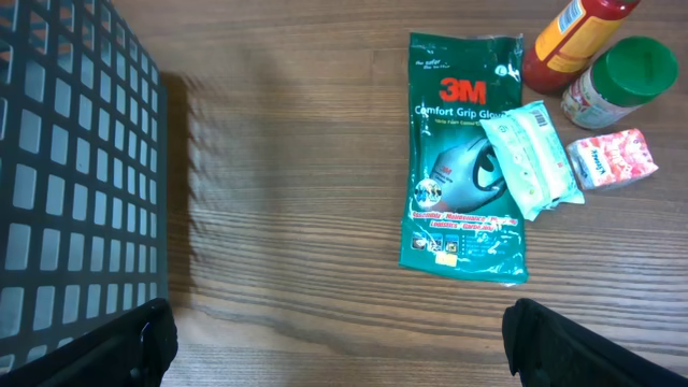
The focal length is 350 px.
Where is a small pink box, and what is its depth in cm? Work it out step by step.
Pixel: (611, 159)
Edges: (606, 135), (619, 185)
Span in the image = sqrt((619 - 606)**2 + (185 - 135)**2) = 52 px
Actual span ~ 5.8 cm
Distance = focal length * actual span / span in the image = 350 * 5.8 / 52 = 39.0 cm
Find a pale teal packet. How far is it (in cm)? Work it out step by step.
Pixel: (534, 159)
Edges: (511, 110), (551, 206)
Span in the image = sqrt((551 - 511)**2 + (206 - 110)**2) = 104 px
Actual span ~ 11.4 cm
Distance = focal length * actual span / span in the image = 350 * 11.4 / 104 = 38.4 cm
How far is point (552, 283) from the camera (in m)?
0.377
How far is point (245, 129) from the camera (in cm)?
44.6
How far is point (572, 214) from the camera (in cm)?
39.3
